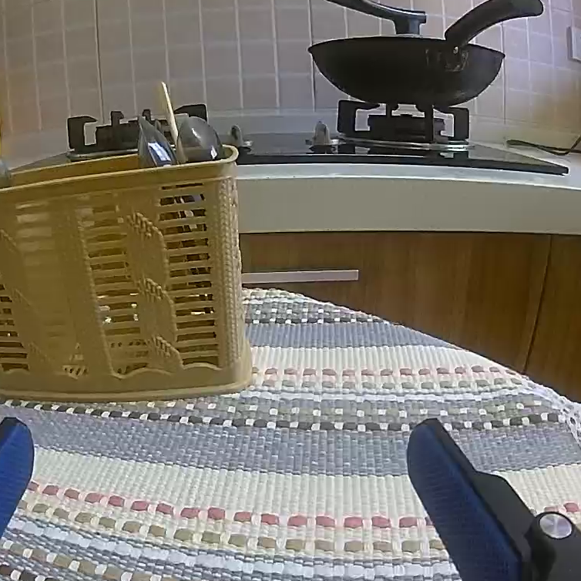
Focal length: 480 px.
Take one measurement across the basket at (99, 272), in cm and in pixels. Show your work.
Real size ≈ 16.2 cm
Edge pixels: (87, 161), (109, 399)
Apparent size = √((109 − 87)² + (399 − 161)²) = 239 px
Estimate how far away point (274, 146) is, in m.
0.607
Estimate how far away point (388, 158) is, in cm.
47.4
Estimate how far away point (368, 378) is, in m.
0.300
